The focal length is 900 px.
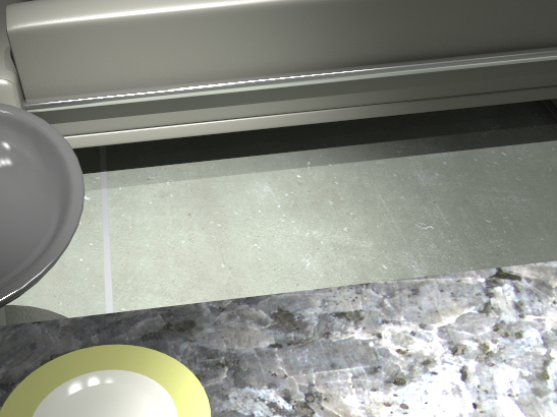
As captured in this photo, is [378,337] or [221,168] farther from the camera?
[221,168]

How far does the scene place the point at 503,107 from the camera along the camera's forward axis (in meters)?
3.37

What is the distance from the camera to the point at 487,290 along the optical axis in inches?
42.8

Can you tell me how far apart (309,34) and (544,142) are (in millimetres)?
1034

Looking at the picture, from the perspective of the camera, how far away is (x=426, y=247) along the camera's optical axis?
2.71 metres

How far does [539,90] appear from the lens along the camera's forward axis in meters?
2.98

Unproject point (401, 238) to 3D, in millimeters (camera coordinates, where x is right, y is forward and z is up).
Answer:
(370, 2749, -92)

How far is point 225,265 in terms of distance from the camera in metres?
2.65

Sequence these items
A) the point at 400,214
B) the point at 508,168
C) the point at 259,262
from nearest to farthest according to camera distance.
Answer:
the point at 259,262
the point at 400,214
the point at 508,168

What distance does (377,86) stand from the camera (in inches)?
112

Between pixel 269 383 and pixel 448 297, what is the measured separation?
25 centimetres

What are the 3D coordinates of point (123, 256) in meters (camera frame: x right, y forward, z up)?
(-0.46, 2.69, -0.15)

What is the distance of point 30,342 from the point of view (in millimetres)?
1017

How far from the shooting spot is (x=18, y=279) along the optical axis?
134cm

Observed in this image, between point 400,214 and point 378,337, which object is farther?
point 400,214

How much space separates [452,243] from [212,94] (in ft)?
2.76

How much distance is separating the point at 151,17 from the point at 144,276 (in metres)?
0.73

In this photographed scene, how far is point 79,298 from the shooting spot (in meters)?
2.53

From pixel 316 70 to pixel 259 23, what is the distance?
10.3 inches

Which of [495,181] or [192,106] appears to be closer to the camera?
[192,106]

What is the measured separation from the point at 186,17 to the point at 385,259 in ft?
2.94

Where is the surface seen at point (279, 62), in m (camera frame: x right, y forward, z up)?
(0.00, 2.68, 0.43)

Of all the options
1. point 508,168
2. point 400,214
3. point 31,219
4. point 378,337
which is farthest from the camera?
point 508,168
